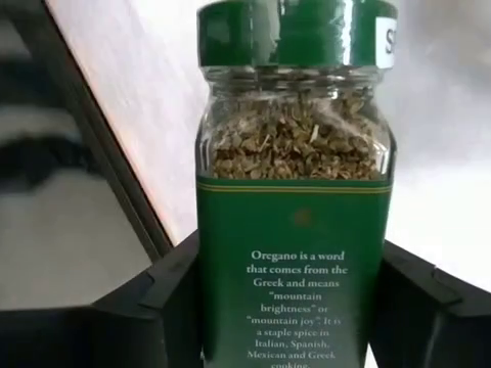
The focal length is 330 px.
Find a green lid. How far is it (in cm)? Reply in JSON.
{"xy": [256, 32], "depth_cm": 6.4}
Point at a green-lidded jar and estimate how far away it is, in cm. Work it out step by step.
Position in the image: (297, 142)
Opposite edges: (196, 183), (390, 184)
Size in pixels = sqrt((390 - 196)**2 + (184 - 183)**2) = 194 px
Physical size ~ 4.3 cm
Depth = focal length * physical size / size in pixels = 330 * 4.3 / 194 = 7.3 cm
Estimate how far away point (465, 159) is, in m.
0.190
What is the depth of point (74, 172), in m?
0.230
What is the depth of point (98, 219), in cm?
23.8
